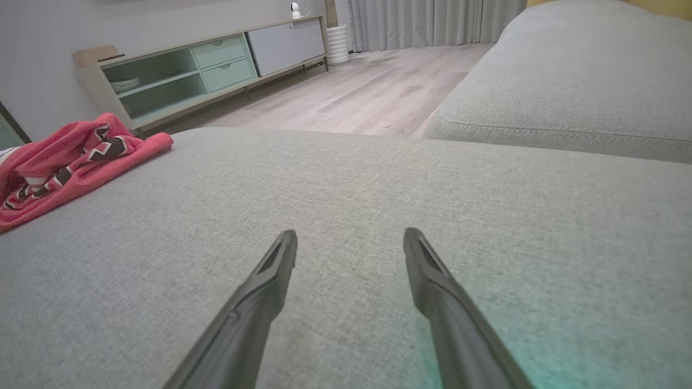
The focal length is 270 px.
(1) Which sits in front relative to the camera, pixel (x=310, y=208) or pixel (x=422, y=112)? Tell me briefly.
Solution: Should be pixel (x=310, y=208).
(2) At what distance from the camera does pixel (x=155, y=90) appear? Round it. Tell me briefly.
Solution: The depth is 1.70 metres.
(3) How much distance lies between pixel (x=422, y=112) and pixel (x=155, y=90), point to point? Round it. Tell me briefly.
Solution: About 1.70 metres, straight-line.
(4) Can you measure pixel (x=225, y=269) to pixel (x=310, y=208)? Round it. Tell me briefly.
Solution: My estimate is 0.06 metres.
